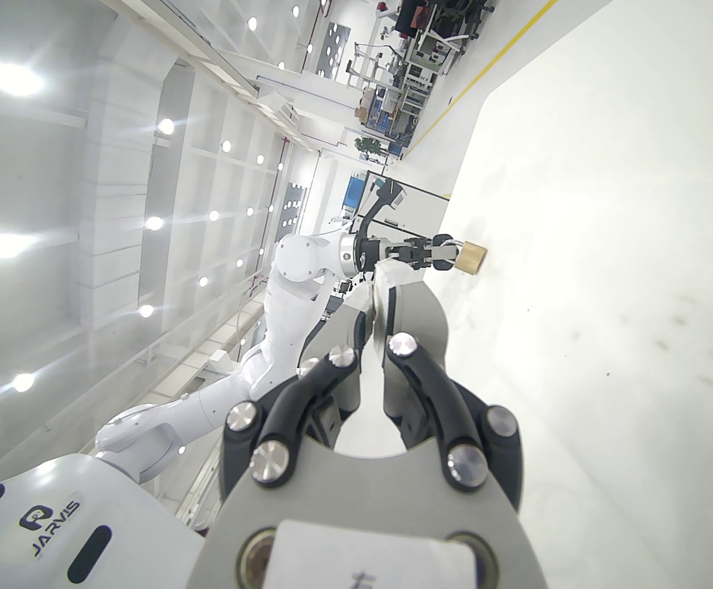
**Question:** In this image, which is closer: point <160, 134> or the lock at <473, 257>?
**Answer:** The lock at <473, 257> sits closer.

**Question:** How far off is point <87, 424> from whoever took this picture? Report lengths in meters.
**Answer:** That's 3.38 m.

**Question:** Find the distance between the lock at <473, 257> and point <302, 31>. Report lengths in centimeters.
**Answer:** Estimated: 789 cm.

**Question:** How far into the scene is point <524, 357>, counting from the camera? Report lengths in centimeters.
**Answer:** 27 cm, roughly.

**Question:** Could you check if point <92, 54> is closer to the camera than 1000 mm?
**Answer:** Nope.

